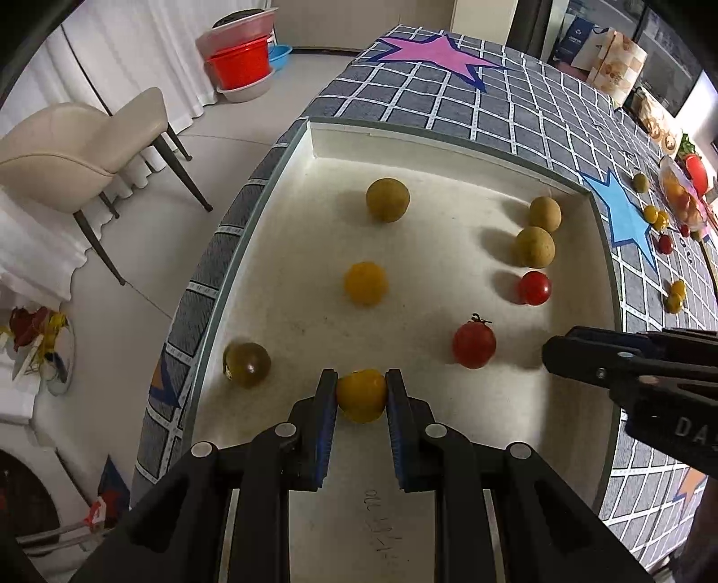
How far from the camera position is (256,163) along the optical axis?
2.962 ft

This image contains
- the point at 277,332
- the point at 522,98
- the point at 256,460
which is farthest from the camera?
the point at 522,98

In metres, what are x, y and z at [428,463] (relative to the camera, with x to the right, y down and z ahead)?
(0.019, 0.046, 0.069)

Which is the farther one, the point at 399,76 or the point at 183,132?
the point at 183,132

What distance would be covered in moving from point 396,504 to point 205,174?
120.4 centimetres

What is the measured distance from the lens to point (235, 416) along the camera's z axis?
0.123m

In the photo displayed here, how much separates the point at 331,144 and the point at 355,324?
0.125m

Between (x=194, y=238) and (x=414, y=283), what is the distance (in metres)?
0.916

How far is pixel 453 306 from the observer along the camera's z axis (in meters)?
0.143

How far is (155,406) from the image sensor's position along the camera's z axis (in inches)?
5.01

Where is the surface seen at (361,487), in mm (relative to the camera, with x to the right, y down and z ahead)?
(0, 88, 113)

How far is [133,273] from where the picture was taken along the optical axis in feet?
2.526

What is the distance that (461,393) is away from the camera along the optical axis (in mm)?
128

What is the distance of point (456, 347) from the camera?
0.407 feet

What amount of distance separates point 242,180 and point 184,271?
1.289 feet

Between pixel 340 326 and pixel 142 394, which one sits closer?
pixel 340 326

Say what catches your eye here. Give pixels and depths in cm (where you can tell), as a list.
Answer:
- white tray [448,134]
- beige chair [80,148]
- yellow tomato [361,396]: 10.6 cm

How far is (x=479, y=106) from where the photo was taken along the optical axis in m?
0.213
